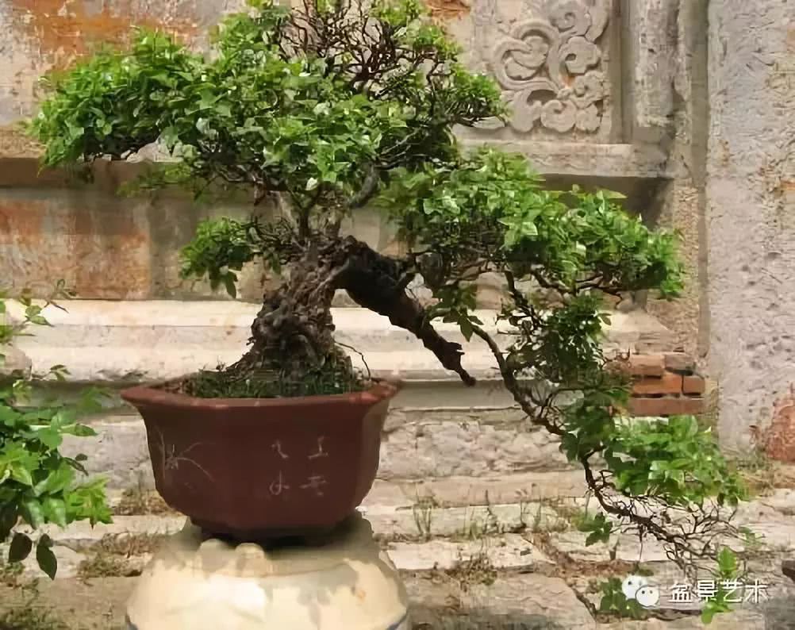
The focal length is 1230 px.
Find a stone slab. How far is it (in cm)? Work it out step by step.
Position in the image: (467, 553)
Opposite edges: (389, 555), (545, 556)
Span in the image = √((545 - 389)² + (556 - 555)²) = 156 px
Real span ≈ 32.6 cm
Distance from the camera = focal length × real span / span in the image = 1230 × 32.6 / 156 = 257.0 cm
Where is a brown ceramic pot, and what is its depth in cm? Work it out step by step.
Position in the image: (265, 456)
Opposite edges: (150, 454), (377, 459)
Span in the image = √((377 - 150)² + (459 - 454)²) = 227 px
Real span ≈ 33.7 cm
Distance from the camera = focal length × real span / span in the image = 1230 × 33.7 / 227 = 182.6 cm
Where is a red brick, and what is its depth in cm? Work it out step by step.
Position in the image: (666, 406)
Opposite edges: (630, 406), (703, 405)
Span in the image = √((703 - 630)² + (406 - 405)²) = 73 px
Real span ≈ 19.1 cm
Distance from the camera = focal length × real span / span in the image = 1230 × 19.1 / 73 = 321.8 cm
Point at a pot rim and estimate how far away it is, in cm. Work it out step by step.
Position in the image: (256, 403)
Opposite edges: (122, 398), (401, 386)
Span in the image = √((401 - 122)² + (398 - 386)²) = 279 px
Real span ≈ 41.6 cm
Distance from the camera = focal length × real span / span in the image = 1230 × 41.6 / 279 = 183.4 cm
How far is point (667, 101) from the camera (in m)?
3.275
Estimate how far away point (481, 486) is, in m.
3.032
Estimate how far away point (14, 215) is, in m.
3.088
